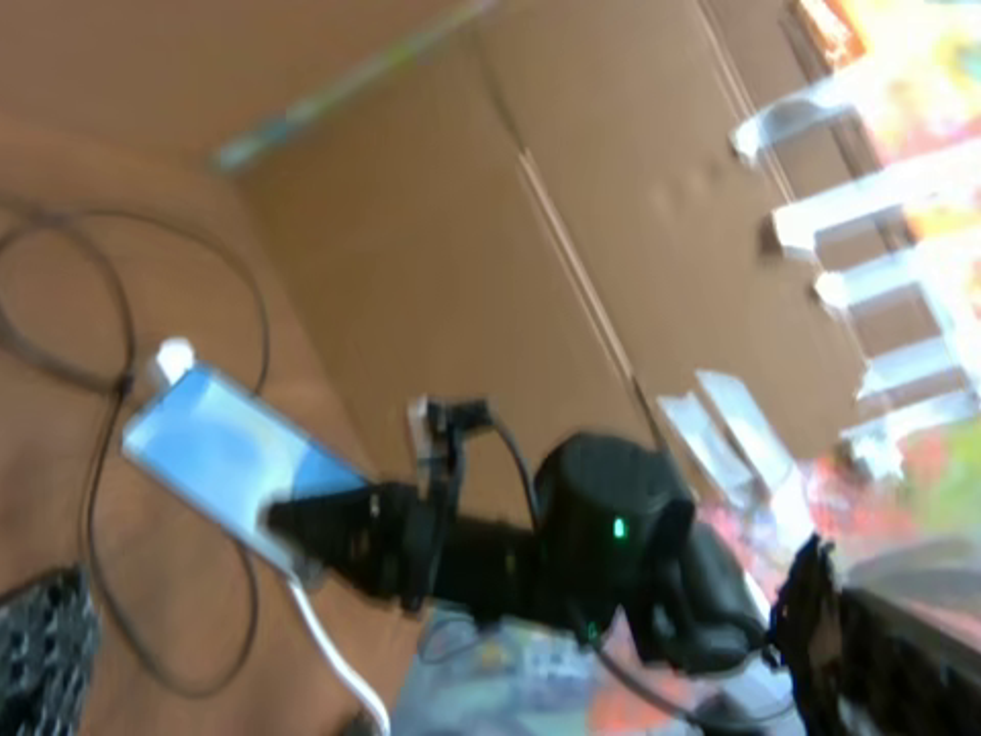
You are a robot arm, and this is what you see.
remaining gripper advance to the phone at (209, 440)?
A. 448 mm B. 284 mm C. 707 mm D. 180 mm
B
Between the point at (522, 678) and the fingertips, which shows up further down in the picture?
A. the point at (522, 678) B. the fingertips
A
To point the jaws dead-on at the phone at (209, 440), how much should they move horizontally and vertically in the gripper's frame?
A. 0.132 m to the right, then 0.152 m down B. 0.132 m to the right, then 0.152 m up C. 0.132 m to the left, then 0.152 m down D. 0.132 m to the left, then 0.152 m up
C
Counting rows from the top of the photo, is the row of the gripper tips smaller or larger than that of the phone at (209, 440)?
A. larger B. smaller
A
